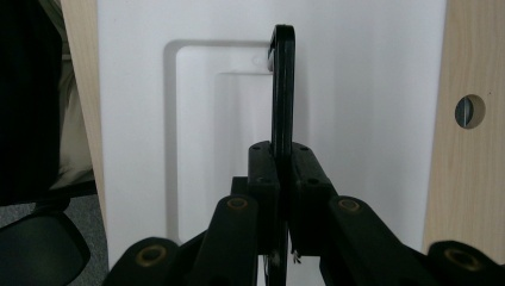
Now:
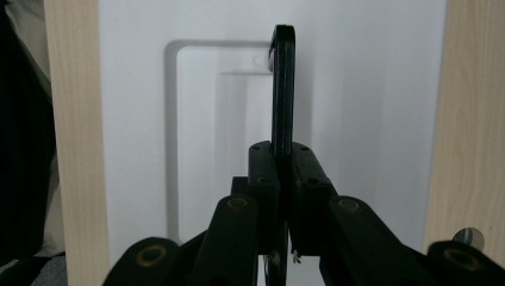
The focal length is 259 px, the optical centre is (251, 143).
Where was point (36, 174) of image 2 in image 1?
[46, 89]
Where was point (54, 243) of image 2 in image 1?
[72, 165]
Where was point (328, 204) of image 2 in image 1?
on the gripper
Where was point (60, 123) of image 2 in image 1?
[68, 13]
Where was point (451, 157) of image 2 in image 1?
[449, 27]
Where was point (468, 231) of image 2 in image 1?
[470, 100]
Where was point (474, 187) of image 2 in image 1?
[472, 55]
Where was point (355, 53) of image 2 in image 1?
out of view
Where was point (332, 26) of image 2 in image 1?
out of view
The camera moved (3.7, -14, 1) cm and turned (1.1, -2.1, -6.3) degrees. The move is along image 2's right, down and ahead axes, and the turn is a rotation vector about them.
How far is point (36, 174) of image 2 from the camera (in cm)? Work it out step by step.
Match in image 1: (46, 89)
Lens distortion: small
Without the rotation = (46, 89) rotated by (-1.1, 2.1, 6.3) degrees = (68, 75)
Shift in y = 75 - 174 = -99 px
Pixels from centre = 75 - 143 = -68 px
Depth = (focal length * move down - pixels from centre * move ahead) / shift = (259 * (-14) - (-68) * 1) / (-99) = (-3626 - (-68)) / (-99) = -3558 / (-99) = 35.9 cm
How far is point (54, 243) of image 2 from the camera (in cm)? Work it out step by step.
Match in image 1: (72, 165)
Lens distortion: small
Without the rotation = (72, 165) rotated by (-1.1, 2.1, 6.3) degrees = (84, 151)
Shift in y = 151 - 243 = -92 px
Pixels from centre = 151 - 143 = 8 px
Depth = (focal length * move down - pixels from centre * move ahead) / shift = (259 * (-14) - 8 * 1) / (-92) = (-3626 - 8) / (-92) = -3634 / (-92) = 39.5 cm
